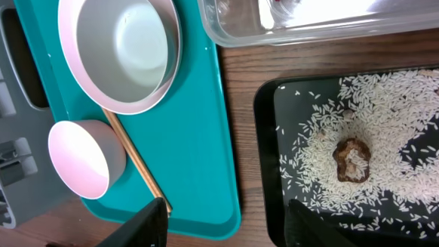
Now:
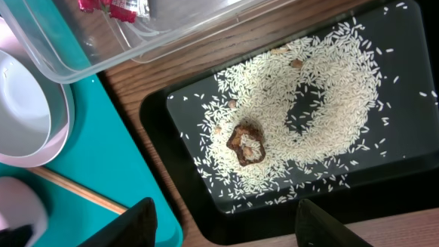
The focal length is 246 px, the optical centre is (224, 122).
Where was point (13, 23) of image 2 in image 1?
out of view
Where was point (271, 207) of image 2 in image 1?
[345, 231]
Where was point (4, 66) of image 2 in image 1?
[128, 11]
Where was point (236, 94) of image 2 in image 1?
[357, 104]
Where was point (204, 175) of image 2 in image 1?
[284, 175]
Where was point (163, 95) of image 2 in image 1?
[275, 83]
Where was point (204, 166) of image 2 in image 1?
[288, 166]
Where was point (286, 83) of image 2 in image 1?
[421, 110]
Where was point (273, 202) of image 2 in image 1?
[348, 226]
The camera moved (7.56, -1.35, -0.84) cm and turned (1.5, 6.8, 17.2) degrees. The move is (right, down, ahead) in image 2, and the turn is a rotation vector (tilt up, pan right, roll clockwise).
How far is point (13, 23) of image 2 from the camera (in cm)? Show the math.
In image 1: out of view, so can't triangulate
Estimated depth ≈ 15.6 cm
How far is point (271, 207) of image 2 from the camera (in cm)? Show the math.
In image 1: (345, 231)
Lens distortion: small
Without the rotation = (345, 231) rotated by (-1.5, -6.8, -17.2) degrees = (338, 198)
Parallax in x = 338 - 271 = 67 px
Pixels from centre = 338 - 224 = 114 px
Depth = (focal length × move right - pixels from centre × move ahead) / parallax = (246 × 7.56 - 114 × (-0.84)) / 67 = (1859.76 - (-95.76)) / 67 = 1955.52 / 67 = 29.2 cm
